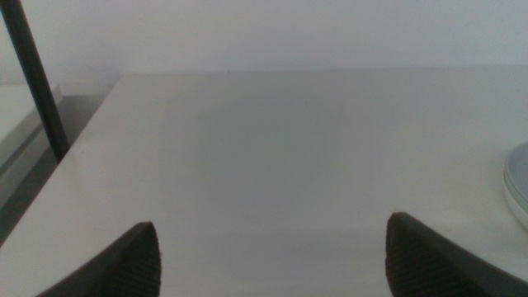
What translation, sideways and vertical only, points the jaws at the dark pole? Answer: 24.1 cm left, 5.5 cm up
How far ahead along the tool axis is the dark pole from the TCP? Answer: 28.0 cm
